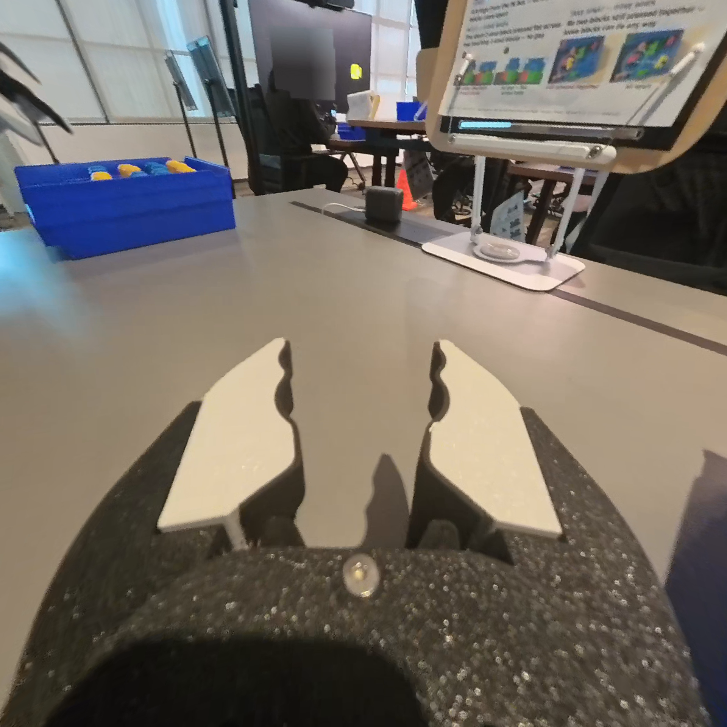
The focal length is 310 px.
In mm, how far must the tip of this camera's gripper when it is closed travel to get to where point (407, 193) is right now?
4150

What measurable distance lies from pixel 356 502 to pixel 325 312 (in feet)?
0.768

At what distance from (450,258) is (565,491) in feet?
1.580

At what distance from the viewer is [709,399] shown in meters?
0.264

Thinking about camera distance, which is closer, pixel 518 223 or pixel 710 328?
pixel 710 328

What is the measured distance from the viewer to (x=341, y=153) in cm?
451.8

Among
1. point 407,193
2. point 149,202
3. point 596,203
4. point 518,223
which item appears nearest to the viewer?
point 149,202

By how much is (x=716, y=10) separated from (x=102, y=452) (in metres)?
0.608

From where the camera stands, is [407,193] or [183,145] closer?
[407,193]

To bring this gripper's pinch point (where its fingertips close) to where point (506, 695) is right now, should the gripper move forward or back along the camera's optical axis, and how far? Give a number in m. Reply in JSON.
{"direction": "back", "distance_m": 0.105}

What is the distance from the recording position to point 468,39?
405mm

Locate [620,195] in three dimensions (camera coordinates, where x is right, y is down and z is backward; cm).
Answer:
(74.0, -48.4, -88.0)

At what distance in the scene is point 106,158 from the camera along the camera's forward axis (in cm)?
372.0

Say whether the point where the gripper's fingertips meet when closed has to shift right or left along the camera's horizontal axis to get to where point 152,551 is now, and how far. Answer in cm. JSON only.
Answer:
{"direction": "left", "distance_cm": 3.8}

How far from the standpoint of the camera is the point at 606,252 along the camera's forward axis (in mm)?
981

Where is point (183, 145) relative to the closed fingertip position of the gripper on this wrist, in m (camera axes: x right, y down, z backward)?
(-2.460, -2.967, -4.015)

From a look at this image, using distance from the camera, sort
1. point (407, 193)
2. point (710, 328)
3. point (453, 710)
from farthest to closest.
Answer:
point (407, 193), point (710, 328), point (453, 710)

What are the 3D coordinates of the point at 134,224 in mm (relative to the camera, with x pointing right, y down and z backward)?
(-366, -222, -488)

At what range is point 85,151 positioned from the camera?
141.65 inches

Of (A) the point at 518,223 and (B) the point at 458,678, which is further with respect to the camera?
(A) the point at 518,223

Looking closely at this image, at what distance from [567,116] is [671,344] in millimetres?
280

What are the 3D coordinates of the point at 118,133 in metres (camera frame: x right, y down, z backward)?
(-3.000, -2.810, -3.732)

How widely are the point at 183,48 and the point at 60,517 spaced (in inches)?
229.13

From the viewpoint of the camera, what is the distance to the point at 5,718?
3.9cm

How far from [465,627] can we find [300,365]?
259 mm

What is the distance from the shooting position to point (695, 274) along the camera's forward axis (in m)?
0.884

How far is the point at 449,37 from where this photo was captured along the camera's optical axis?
0.422 meters
